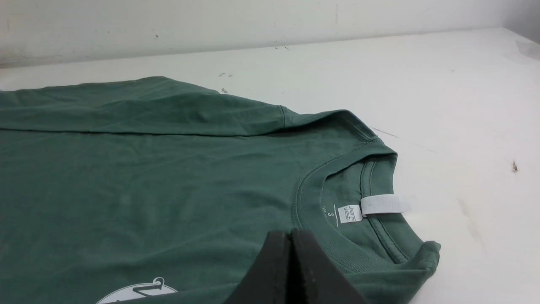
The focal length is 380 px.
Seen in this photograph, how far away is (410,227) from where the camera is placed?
1.056ft

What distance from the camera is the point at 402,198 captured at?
0.355m

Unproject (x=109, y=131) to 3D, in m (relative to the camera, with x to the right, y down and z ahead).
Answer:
(-0.213, -0.035, 0.486)

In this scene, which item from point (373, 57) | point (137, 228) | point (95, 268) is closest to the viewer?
point (95, 268)

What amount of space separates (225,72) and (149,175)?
293 mm

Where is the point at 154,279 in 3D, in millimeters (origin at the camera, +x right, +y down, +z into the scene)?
(-95, 93, 295)

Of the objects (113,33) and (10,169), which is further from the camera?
(113,33)

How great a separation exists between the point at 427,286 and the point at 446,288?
13mm

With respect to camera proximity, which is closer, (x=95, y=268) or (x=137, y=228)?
(x=95, y=268)

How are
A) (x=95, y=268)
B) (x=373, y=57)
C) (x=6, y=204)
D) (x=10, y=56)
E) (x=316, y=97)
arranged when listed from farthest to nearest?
(x=10, y=56) → (x=373, y=57) → (x=316, y=97) → (x=6, y=204) → (x=95, y=268)

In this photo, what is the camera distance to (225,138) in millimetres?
463

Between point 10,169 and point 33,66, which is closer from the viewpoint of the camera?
point 10,169

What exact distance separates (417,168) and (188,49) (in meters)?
0.535

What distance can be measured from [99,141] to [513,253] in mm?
447

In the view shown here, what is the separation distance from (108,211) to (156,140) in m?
0.126

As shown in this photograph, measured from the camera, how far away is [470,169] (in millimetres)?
386

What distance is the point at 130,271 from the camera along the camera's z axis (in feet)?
0.993

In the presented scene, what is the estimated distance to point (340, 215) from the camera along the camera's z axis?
338mm

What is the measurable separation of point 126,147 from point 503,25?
75.9 cm

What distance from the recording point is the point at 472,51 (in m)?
0.670

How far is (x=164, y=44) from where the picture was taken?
0.748m

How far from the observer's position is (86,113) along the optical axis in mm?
521

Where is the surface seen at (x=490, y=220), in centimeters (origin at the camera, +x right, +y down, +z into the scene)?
(17.9, 5.2, 32.5)
